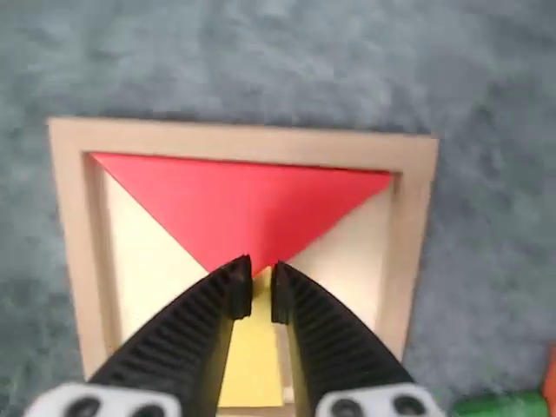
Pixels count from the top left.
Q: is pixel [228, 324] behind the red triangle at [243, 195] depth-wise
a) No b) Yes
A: a
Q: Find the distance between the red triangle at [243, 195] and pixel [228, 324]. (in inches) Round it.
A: 2 inches.
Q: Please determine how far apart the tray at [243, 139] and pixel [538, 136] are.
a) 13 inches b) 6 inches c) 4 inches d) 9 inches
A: c
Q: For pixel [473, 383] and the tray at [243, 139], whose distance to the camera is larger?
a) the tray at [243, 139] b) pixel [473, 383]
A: b
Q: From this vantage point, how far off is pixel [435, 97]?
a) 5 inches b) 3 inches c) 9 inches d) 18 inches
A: a
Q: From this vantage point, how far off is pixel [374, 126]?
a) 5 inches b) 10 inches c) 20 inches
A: a
